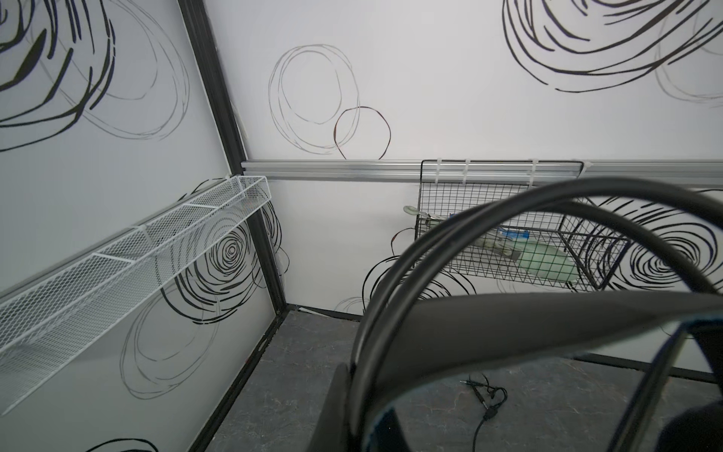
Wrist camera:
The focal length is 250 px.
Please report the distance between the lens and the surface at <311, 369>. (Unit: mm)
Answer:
607 millimetres.
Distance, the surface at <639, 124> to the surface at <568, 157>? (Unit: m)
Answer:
0.094 metres.
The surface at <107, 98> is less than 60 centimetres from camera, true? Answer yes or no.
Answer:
Yes.
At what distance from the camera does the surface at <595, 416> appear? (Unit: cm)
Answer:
48.8 centimetres.
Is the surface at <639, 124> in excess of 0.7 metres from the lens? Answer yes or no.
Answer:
No.
